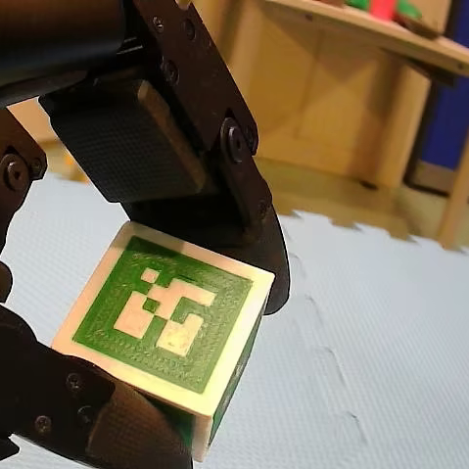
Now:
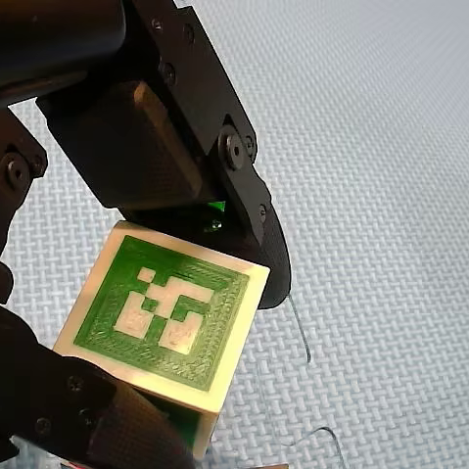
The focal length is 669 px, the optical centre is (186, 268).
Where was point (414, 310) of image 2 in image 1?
out of view
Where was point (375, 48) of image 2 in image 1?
[467, 339]
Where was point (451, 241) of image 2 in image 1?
out of view
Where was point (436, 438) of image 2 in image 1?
out of view
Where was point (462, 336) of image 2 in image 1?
out of view
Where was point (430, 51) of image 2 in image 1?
out of view
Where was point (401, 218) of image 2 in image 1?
out of view
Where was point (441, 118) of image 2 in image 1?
out of view
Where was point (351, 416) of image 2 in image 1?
out of view
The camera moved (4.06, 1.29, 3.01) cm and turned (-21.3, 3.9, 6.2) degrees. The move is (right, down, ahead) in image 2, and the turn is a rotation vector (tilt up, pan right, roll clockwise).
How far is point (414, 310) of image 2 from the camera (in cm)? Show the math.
Match in image 1: out of view, so can't triangulate
Depth by eye ~ 23.7 cm
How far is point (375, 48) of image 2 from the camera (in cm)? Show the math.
Match in image 1: (467, 339)
Lens distortion: too large to triangulate
Depth by eye ~ 38.4 cm
